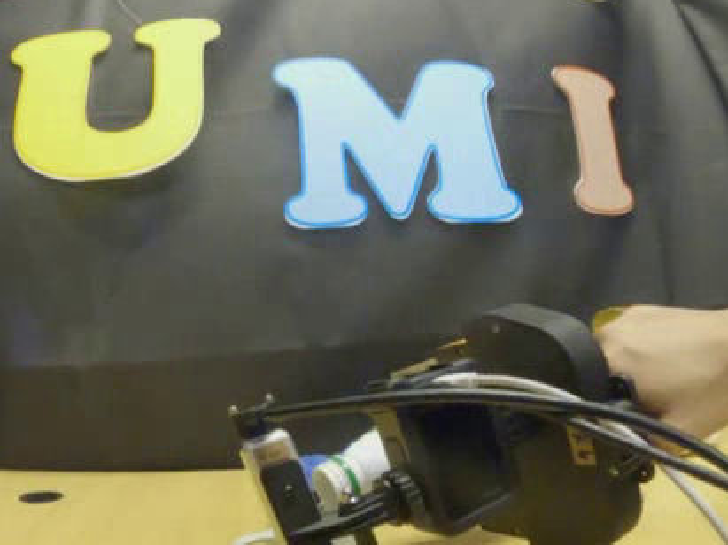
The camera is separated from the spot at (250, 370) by 0.801 m.
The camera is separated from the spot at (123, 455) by 0.768 m.
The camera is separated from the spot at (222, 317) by 0.798 m.
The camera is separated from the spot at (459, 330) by 0.873 m.
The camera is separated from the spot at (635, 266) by 0.970 m.
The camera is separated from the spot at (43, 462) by 0.742 m.
